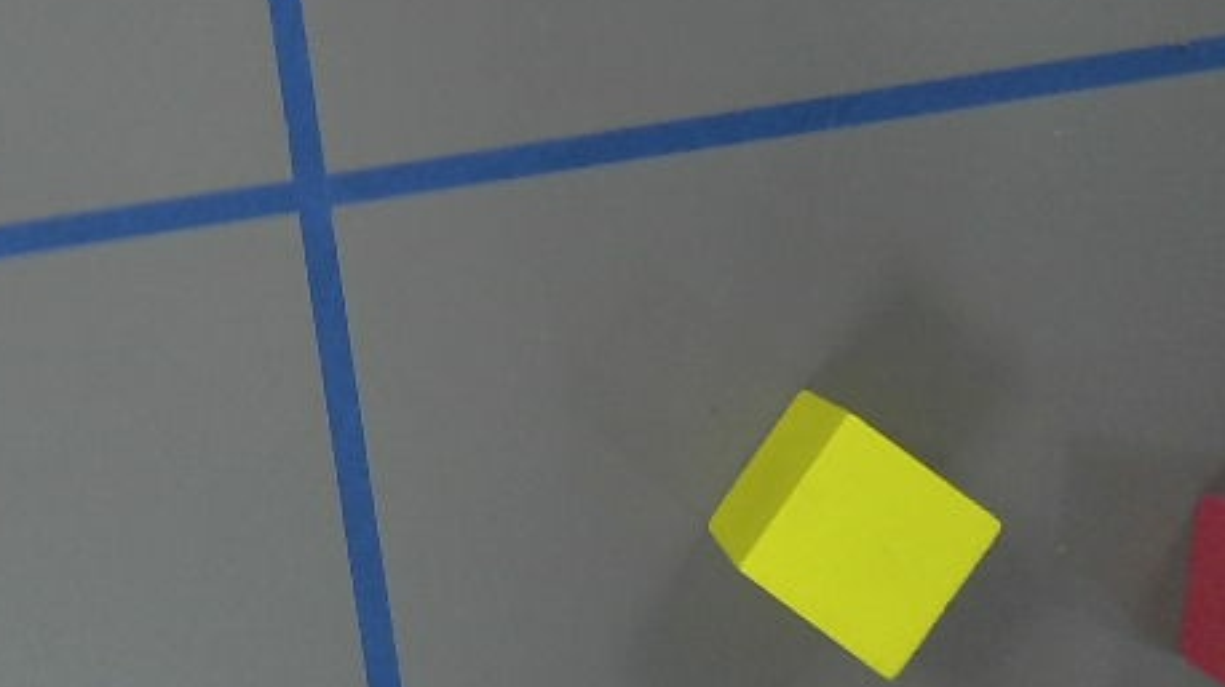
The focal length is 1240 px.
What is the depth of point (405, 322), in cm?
38.1
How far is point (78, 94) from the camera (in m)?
0.386
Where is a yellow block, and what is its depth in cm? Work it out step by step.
Position in the image: (835, 519)
Opposite edges: (753, 461), (947, 602)
Apparent span = sqrt((947 - 753)**2 + (602 - 461)**2) = 240 px
Actual span ~ 6.3 cm
Distance = focal length * actual span / apparent span = 1240 * 6.3 / 240 = 32.5 cm
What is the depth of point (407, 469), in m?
0.379
